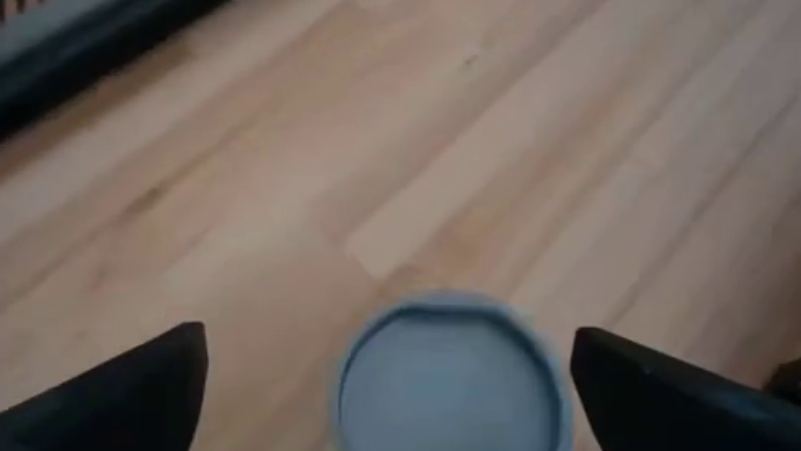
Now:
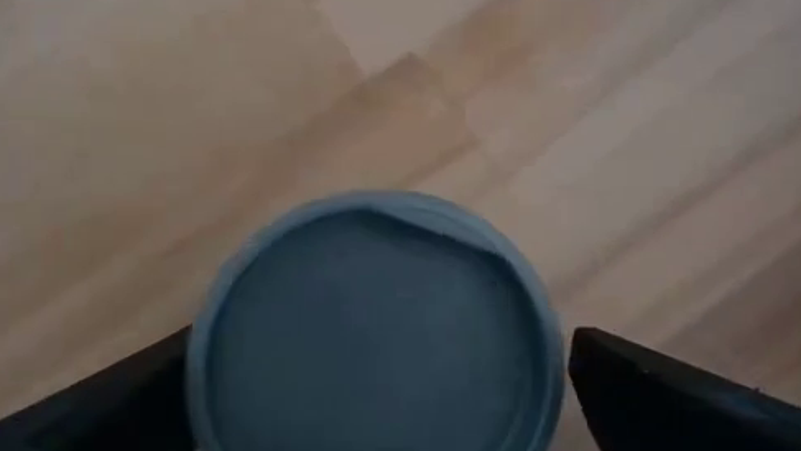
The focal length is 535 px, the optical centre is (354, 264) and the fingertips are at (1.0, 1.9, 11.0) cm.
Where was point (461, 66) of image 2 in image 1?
[438, 264]
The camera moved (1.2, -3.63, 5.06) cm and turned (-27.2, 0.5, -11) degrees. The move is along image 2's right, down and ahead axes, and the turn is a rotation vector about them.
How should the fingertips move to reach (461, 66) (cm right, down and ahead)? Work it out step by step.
In image 1: (438, 264)
Lens distortion: small
Without the rotation = (438, 264) rotated by (27.2, -0.5, 11) degrees = (467, 10)
Parallax in y = 10 - 66 = -56 px
Pixels from centre = 10 - 264 = -254 px
Depth = (focal length * move down - pixels from centre * move ahead) / parallax = (535 * (-3.63) - (-254) * 5.06) / (-56) = (-1942.05 - (-1285.24)) / (-56) = -656.81 / (-56) = 11.7 cm
Right of the camera = (x - centre x) * depth / focal length = (461 - 354) * 11.7 / 535 = 2.3 cm
Down from the camera = (y - centre y) * depth / focal length = (66 - 264) * 11.7 / 535 = -4.3 cm
Offset = (right, down, depth) - fingertips = (2.3, -4.3, 11.7) - (1.0, 1.9, 11.0) = (1.3, -6.2, 0.7) cm
If I closed now, would that point be between the fingertips? no
